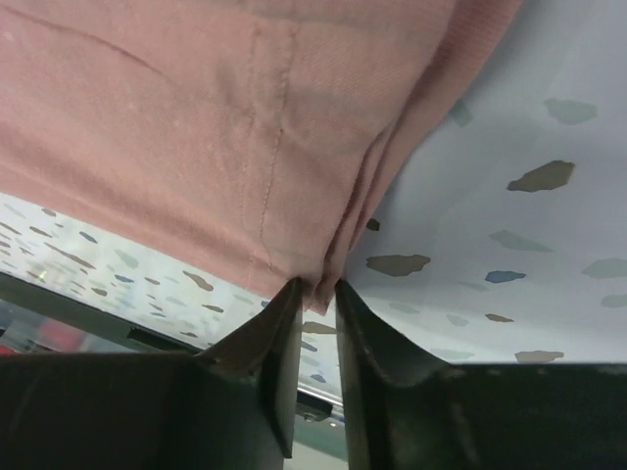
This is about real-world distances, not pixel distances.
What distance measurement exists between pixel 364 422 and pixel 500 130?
0.191ft

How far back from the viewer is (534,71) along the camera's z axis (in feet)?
0.206

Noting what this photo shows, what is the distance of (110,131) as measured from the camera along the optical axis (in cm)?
10.8

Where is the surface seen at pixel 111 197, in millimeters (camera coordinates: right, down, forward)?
(-79, -17, 144)

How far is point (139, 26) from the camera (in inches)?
2.96

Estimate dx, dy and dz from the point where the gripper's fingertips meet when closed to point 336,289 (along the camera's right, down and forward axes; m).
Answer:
(0.007, -0.001, -0.015)

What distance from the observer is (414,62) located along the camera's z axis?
63 millimetres

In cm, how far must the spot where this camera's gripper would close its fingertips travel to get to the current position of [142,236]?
7.4

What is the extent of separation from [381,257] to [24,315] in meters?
0.550

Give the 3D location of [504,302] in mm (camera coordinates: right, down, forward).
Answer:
(59, 20, 124)

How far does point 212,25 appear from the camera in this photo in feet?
0.228

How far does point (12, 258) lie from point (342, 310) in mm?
295

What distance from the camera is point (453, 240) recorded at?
10.6cm

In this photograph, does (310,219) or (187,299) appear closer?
(310,219)

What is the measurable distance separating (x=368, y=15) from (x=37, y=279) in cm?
36.7

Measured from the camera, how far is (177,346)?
1.142 ft

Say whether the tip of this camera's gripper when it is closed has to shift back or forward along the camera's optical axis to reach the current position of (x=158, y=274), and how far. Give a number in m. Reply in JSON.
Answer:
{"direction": "forward", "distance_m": 0.061}

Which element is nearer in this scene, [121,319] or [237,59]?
[237,59]

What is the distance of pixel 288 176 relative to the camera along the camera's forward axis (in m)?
0.098

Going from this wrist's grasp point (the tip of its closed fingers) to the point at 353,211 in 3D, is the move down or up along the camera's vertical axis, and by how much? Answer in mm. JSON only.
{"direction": "up", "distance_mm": 26}

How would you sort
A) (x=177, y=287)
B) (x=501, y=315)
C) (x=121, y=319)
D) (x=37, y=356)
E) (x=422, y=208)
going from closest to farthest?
(x=37, y=356), (x=422, y=208), (x=501, y=315), (x=177, y=287), (x=121, y=319)

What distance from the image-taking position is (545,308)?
0.120m

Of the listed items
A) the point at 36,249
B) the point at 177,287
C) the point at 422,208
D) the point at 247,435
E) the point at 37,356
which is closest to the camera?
the point at 37,356

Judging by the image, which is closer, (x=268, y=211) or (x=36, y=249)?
(x=268, y=211)

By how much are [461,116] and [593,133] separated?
0.023m

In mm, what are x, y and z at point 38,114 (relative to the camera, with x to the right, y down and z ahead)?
(-84, -38, 113)

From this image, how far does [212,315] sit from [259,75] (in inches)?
7.79
